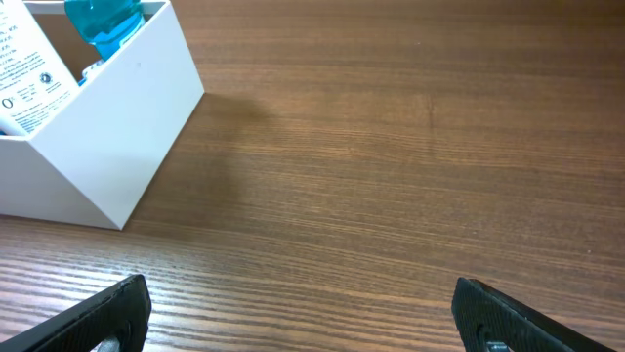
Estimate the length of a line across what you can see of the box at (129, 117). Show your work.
Real size ≈ 20.3 cm
Edge pixels: (24, 216), (192, 58)
Apparent size = sqrt((192 - 24)^2 + (216 - 58)^2) = 231 px
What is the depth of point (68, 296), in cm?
22.5
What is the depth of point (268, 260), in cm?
23.2
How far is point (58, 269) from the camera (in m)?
0.239
